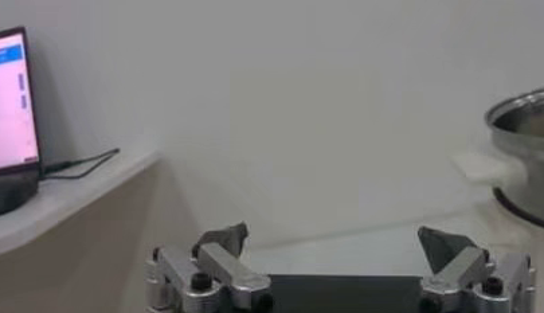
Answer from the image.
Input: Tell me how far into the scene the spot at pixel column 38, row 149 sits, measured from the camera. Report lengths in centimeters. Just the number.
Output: 77.2
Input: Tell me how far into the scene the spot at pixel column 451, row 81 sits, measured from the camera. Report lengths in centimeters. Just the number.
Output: 65.6
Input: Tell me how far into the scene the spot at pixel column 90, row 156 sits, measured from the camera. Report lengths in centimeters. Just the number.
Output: 82.6
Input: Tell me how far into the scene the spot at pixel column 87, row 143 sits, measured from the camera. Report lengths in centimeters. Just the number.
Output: 82.3
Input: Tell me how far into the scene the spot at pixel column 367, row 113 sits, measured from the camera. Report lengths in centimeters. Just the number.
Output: 69.9
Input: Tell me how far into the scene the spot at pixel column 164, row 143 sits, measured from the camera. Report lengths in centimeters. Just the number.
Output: 79.0
